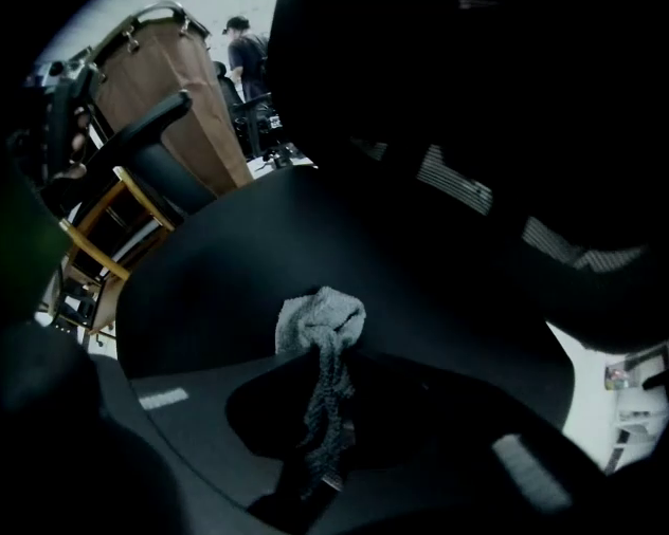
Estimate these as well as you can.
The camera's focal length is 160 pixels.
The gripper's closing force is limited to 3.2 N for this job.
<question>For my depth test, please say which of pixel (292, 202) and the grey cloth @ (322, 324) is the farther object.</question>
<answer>pixel (292, 202)</answer>
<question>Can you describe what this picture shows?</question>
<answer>A crumpled grey cloth lies on a dark chair seat in a cluttered indoor space, with a wooden-framed piece of furniture, brown fabric and a person in the background.</answer>
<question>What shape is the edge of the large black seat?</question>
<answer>Its edge is rounded.</answer>
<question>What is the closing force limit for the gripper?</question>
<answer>3.2 N</answer>
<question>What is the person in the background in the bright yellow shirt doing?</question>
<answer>The person in the background is wearing a dark shirt, not a bright yellow one.</answer>
